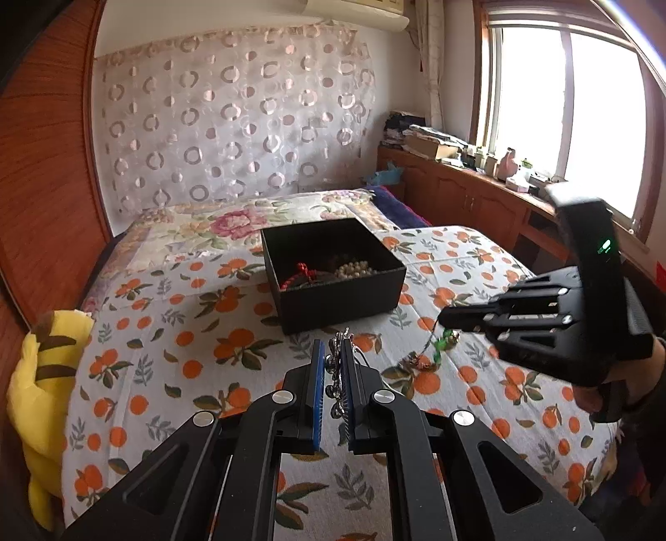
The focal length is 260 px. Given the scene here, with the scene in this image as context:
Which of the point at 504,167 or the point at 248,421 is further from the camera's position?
the point at 504,167

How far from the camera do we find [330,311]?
243 mm

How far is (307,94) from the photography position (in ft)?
5.312

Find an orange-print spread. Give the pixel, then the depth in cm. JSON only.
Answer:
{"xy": [207, 354], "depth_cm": 21.7}

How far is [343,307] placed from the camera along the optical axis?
0.805 feet

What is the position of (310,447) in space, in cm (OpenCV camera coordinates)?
(-0.6, 4.6, 6.1)

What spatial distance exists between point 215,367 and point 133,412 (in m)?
0.096

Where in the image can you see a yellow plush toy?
[37, 374]

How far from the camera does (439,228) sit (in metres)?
0.465

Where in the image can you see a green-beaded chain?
(437, 347)

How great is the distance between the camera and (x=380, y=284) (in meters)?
0.244

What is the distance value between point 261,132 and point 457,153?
1.506 metres

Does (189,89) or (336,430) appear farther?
(189,89)

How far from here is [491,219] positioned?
1.246 m

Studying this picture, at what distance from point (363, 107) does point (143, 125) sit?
1.814m

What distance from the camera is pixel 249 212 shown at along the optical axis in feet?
3.865

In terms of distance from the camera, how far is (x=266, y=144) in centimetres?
177.6

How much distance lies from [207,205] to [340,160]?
126.0cm

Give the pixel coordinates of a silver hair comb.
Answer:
(336, 374)

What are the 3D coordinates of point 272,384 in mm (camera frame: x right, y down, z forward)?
(-51, 85, 200)

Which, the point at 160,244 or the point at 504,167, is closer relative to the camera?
the point at 160,244

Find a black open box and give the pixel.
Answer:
(333, 274)
